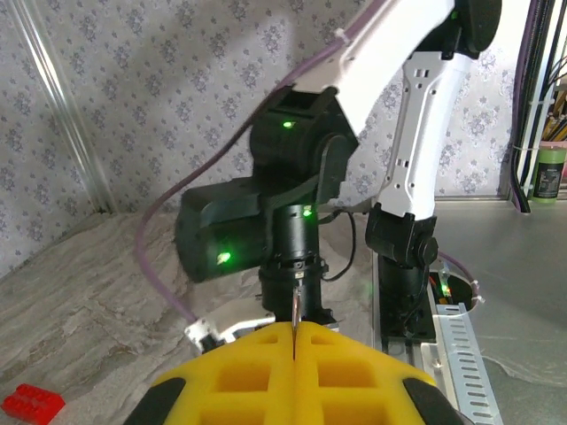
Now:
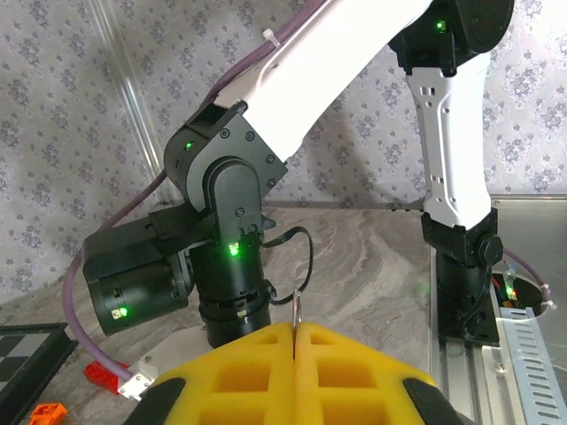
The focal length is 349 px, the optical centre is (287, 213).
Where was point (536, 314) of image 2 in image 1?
[467, 309]
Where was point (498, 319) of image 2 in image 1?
[434, 316]
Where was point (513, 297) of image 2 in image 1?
[447, 293]
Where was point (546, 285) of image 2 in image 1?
[475, 281]
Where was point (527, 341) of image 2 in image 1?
[460, 335]
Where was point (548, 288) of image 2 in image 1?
[477, 283]
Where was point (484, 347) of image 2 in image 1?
[422, 344]
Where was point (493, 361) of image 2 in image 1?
[430, 357]
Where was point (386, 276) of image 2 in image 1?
[331, 280]
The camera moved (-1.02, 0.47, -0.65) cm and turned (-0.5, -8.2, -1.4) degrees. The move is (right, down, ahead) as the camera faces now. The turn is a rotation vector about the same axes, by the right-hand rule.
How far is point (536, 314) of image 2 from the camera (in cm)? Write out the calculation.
Match in image 1: (467, 309)
Lens distortion: small
Without the rotation = (467, 309) rotated by (0.5, 8.2, 1.4) degrees = (532, 320)
Parallax in y = 320 - 314 = 6 px, too small to triangulate
Estimated depth: about 45.7 cm
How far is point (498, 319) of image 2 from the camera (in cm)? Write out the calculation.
Match in image 1: (434, 316)
Lens distortion: small
Without the rotation = (434, 316) rotated by (0.5, 8.2, 1.4) degrees = (494, 325)
Parallax in y = 325 - 319 = 6 px, too small to triangulate
Estimated depth: about 45.9 cm
